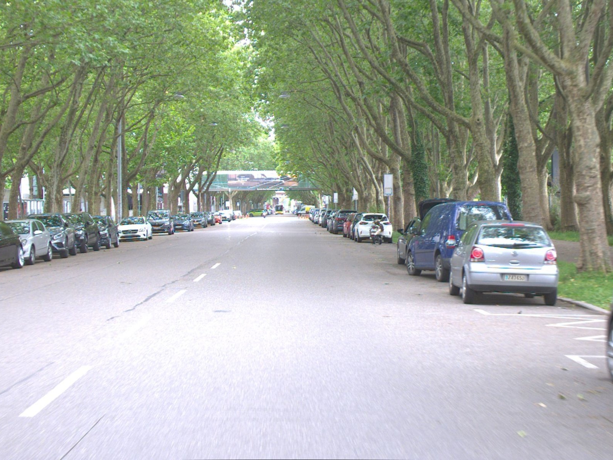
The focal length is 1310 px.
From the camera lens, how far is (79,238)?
46079 mm

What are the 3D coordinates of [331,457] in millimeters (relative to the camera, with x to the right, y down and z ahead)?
(159, 1412, 8195)

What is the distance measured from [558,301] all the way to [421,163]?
4151cm

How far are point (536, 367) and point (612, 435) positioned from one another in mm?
4217

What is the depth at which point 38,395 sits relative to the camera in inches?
432

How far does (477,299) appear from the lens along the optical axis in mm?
22721

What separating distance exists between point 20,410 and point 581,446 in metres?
4.21

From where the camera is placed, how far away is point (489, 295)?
74.7 ft

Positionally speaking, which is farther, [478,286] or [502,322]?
[478,286]

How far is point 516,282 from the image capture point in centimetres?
2229

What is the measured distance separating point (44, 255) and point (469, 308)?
2161cm

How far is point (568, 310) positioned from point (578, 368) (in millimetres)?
8649

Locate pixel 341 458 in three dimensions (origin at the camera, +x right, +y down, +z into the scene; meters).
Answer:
(0.22, 1.41, 8.17)

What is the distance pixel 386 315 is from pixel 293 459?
12.0 metres

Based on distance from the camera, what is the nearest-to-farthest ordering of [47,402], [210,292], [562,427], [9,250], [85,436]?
[85,436], [562,427], [47,402], [210,292], [9,250]

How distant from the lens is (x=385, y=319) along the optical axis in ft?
62.9

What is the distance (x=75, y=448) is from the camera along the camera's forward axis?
334 inches

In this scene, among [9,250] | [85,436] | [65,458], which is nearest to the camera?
[65,458]

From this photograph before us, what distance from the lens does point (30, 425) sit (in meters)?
9.26

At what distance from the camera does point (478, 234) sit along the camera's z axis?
24220mm

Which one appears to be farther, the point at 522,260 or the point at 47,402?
the point at 522,260

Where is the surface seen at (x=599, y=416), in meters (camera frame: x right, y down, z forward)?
(2.26, 1.43, 10.18)

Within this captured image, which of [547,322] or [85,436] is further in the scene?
[547,322]
